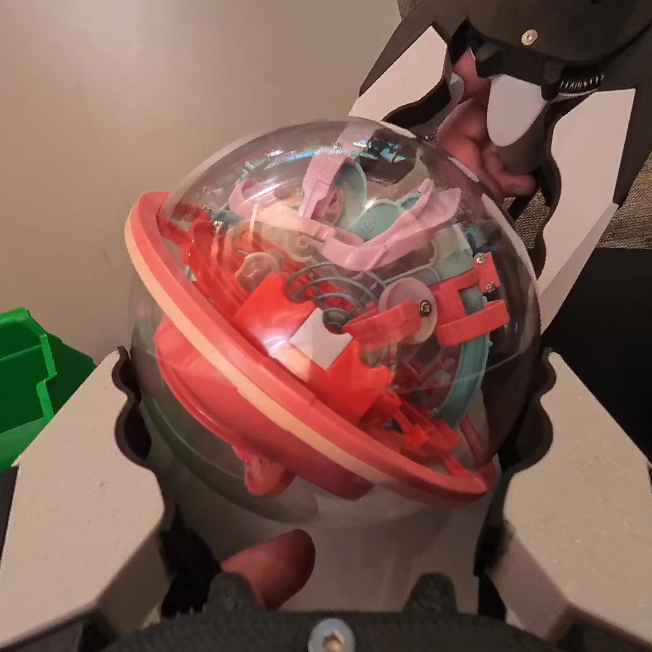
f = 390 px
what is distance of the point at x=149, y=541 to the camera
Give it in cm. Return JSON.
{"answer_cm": 6.2}
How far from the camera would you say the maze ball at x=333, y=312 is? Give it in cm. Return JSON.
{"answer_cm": 10.1}
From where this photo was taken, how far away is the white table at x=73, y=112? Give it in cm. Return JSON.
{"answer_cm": 34.2}
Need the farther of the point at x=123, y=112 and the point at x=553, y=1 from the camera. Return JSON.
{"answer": "point at x=123, y=112"}
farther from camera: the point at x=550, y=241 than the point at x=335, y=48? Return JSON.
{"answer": false}
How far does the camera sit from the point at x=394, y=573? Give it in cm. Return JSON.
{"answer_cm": 21.8}
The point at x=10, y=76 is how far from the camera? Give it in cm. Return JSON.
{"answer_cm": 35.7}
